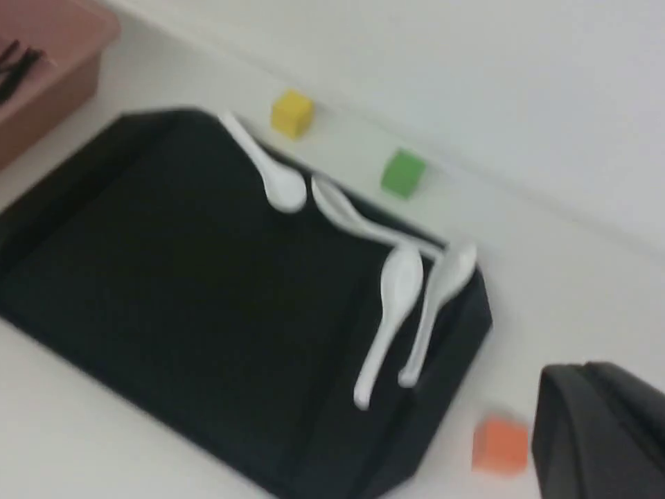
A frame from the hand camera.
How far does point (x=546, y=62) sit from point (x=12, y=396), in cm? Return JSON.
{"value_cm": 53.8}
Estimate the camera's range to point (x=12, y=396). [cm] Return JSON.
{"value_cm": 49.2}
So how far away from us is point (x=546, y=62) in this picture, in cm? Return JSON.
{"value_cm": 57.6}
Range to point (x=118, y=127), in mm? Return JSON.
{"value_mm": 646}
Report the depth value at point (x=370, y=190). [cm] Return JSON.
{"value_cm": 65.9}
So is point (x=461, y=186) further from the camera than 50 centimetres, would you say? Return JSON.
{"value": true}
